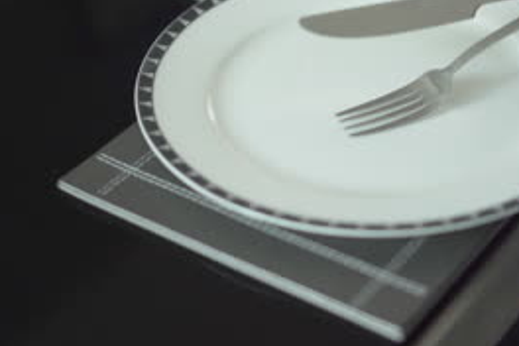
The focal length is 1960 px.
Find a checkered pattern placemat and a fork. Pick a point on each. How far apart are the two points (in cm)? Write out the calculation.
Checkered pattern placemat: pixel (272, 248), depth ≈ 98.7 cm
Fork: pixel (443, 77), depth ≈ 106.9 cm
Offset in the image plane ≈ 12.5 cm
Depth offset = 106.9 − 98.7 = 8.2 cm
Straight-line distance = √(offset in the image plane² + depth offset²) = √(12.5² + 8.2²) = 14.9 cm
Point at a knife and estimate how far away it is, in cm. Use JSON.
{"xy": [464, 0], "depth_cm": 111.7}
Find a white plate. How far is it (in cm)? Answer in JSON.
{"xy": [297, 81], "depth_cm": 108.4}
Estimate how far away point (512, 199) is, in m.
0.971
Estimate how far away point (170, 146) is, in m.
1.009
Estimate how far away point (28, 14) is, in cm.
118.5
